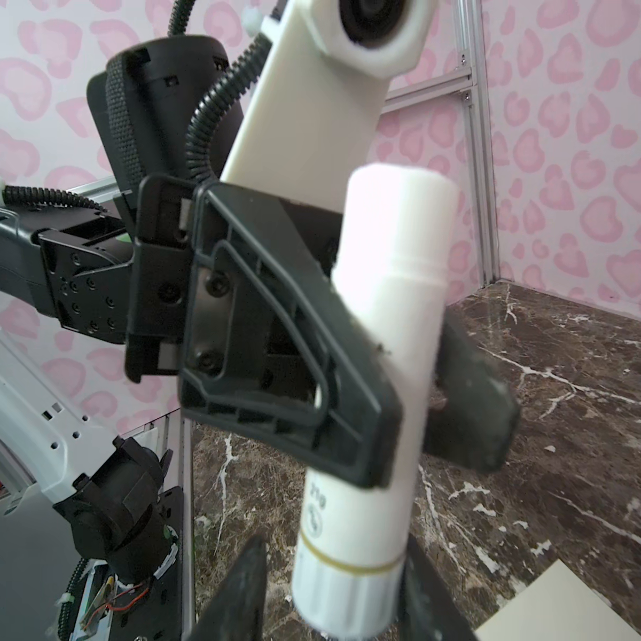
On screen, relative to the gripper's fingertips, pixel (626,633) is lower.
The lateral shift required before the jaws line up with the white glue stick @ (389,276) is 0.5 in right.
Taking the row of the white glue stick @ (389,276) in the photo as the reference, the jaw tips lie below it.
